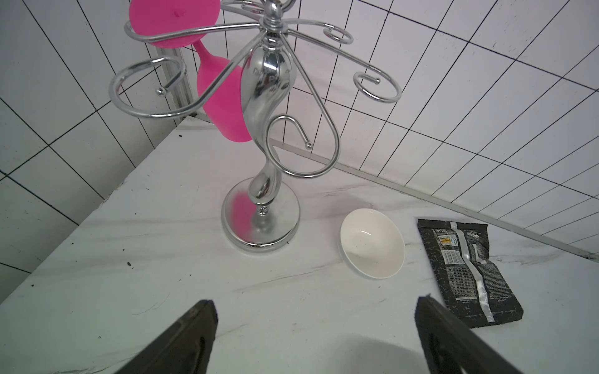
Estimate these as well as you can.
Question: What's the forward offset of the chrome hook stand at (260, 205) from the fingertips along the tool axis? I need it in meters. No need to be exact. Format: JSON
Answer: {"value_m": 0.24}

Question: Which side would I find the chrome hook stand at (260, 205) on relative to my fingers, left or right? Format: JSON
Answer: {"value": "left"}

